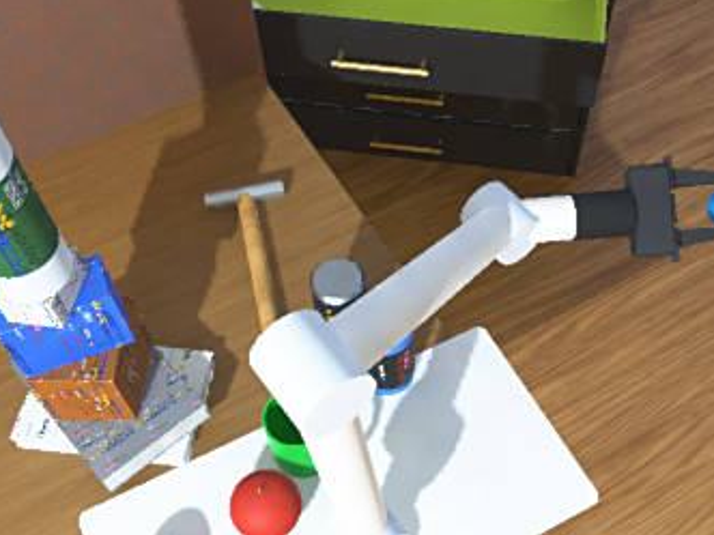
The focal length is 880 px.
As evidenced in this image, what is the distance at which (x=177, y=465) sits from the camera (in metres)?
1.039

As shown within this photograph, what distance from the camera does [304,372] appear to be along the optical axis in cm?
54.5

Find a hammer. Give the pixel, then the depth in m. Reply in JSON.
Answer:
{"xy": [252, 237], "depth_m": 1.201}

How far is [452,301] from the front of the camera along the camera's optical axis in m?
1.872

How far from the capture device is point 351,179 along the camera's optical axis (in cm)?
208.9

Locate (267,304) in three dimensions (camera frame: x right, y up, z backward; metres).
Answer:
(-0.114, -0.049, -1.136)

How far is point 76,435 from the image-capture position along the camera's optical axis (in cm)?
100.6

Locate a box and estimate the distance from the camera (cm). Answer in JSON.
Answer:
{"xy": [80, 331], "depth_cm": 91.5}

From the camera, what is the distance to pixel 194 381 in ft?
3.533

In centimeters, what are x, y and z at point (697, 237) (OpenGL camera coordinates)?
(34.5, 2.9, -87.0)

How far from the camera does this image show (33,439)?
1045mm

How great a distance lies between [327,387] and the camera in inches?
21.11

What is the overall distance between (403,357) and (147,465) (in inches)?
12.65
